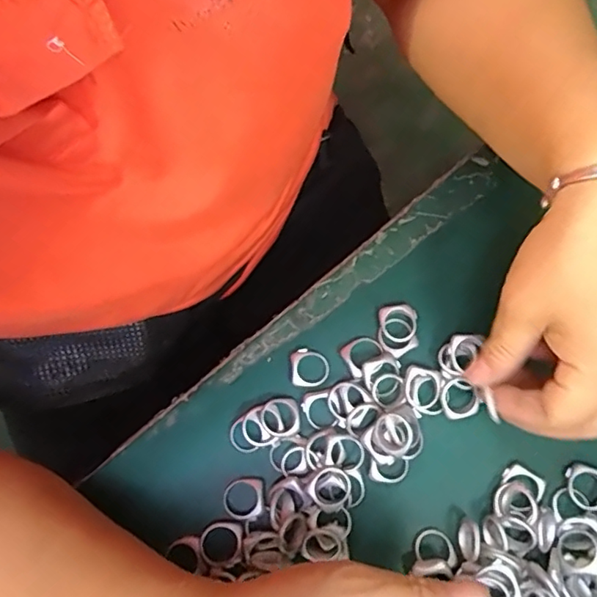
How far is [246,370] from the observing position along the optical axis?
306mm

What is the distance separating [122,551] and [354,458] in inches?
4.95

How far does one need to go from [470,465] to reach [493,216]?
0.473 ft

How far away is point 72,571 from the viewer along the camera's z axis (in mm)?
224

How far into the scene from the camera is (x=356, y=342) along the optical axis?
1.000ft

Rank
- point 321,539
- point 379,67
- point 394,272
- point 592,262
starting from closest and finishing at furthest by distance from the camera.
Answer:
point 592,262 → point 321,539 → point 394,272 → point 379,67

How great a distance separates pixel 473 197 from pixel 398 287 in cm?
7.2

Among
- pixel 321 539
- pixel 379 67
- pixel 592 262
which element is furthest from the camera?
pixel 379 67

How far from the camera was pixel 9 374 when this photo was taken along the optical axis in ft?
1.16

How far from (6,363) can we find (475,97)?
1.075 feet

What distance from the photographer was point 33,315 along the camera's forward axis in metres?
0.25

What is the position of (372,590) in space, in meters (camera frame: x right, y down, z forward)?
(0.029, 0.114, 0.210)

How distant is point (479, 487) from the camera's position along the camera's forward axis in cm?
29.4

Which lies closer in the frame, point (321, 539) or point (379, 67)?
point (321, 539)

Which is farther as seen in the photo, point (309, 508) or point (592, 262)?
point (309, 508)

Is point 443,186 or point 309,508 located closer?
point 309,508

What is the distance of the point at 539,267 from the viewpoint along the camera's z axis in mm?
231

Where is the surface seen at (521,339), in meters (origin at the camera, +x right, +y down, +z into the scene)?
(0.102, 0.019, 0.247)

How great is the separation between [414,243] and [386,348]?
6.6cm

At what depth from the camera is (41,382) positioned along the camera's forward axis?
1.176 ft

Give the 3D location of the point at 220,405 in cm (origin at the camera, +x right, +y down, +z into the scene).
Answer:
(-4.4, 6.1, 30.3)

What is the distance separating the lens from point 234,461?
296mm

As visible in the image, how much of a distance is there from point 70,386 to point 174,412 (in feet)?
0.34
